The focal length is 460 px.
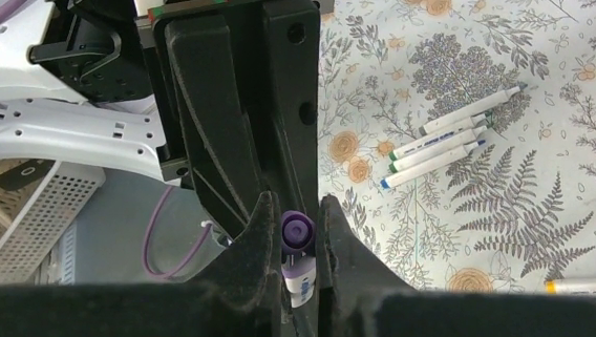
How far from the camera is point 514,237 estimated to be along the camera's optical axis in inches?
15.63

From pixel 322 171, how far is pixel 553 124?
249 millimetres

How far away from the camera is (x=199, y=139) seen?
192 mm

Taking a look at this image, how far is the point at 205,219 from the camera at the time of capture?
24.94 inches

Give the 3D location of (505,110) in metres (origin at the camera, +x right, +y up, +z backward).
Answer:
(0.203, 0.057, -0.440)

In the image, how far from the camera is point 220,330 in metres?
0.04

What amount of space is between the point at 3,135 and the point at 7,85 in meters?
0.12

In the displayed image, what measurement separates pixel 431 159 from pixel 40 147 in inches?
14.88

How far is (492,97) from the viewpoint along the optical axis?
44.2 cm

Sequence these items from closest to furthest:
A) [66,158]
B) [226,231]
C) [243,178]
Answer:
[243,178] < [226,231] < [66,158]

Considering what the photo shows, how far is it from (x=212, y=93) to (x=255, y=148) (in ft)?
0.09

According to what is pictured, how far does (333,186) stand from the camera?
1.738ft

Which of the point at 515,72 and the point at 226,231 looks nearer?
the point at 226,231

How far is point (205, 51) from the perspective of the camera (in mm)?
158

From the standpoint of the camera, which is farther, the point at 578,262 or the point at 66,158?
the point at 66,158

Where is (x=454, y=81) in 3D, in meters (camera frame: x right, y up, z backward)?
(0.169, 0.094, -0.482)

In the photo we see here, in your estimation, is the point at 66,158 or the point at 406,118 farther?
the point at 406,118

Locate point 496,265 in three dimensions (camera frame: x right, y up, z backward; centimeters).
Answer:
(17.4, -8.4, -39.8)

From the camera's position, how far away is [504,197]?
413 millimetres

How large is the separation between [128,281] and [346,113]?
43.6cm

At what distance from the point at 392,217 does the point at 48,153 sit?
343 mm

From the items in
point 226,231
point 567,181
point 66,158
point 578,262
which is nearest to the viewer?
point 226,231

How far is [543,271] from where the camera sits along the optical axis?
1.233 feet
